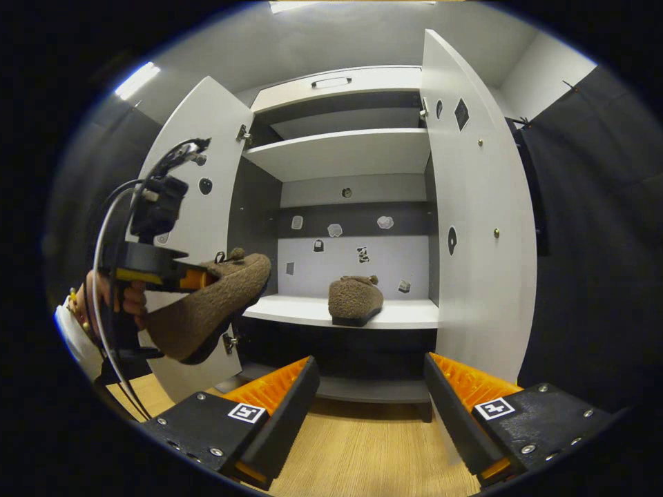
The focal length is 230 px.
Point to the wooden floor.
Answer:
(367, 455)

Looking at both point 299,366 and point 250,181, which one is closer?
point 299,366

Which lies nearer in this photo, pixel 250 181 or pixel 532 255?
pixel 532 255

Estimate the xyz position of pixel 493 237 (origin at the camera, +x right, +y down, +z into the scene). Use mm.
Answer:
(142, -12, 157)

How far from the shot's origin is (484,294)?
6.79 inches

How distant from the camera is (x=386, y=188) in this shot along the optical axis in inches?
27.18

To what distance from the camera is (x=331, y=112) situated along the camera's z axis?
1.797 ft

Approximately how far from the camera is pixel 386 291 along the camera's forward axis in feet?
2.192

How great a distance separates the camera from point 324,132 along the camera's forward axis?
67.9 centimetres

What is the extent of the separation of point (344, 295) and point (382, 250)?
1.124ft

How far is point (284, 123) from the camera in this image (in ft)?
2.013

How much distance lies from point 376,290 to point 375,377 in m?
0.260

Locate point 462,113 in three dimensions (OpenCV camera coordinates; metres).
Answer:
(0.147, -0.189, 0.183)

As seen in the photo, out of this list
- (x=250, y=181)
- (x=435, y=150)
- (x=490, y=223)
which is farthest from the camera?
(x=250, y=181)

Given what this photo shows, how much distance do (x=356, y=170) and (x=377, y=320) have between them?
0.525 meters

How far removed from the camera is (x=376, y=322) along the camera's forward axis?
0.385 metres

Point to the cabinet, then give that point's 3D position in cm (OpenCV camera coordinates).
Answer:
[346,145], at (2.8, -30.0, 51.3)

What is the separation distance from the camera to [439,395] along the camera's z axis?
0.290 feet

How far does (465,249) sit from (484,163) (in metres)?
0.124
